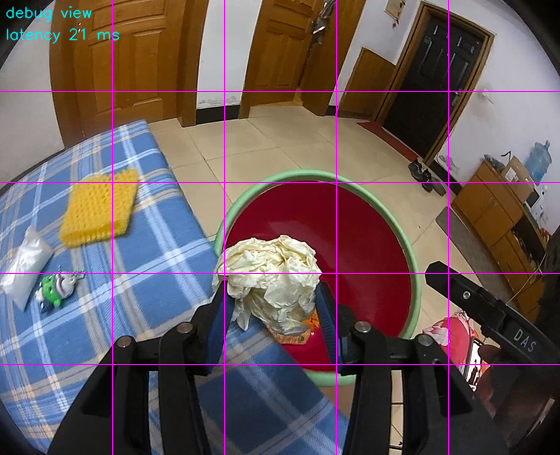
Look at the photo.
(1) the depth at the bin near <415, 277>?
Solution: Maybe 217mm.
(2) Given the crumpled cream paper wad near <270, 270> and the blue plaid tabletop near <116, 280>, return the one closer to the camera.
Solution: The crumpled cream paper wad is in front.
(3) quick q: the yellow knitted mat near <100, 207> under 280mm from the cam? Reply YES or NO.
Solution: YES
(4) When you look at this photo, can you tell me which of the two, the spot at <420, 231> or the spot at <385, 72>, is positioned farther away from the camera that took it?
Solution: The spot at <385, 72> lies farther out.
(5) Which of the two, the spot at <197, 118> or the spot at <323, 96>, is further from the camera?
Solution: The farther one is the spot at <323, 96>.
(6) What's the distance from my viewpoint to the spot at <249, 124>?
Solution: Approximately 1481mm.
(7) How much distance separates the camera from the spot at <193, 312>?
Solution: I'd estimate 130mm.
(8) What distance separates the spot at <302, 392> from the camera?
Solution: It's about 111mm away.
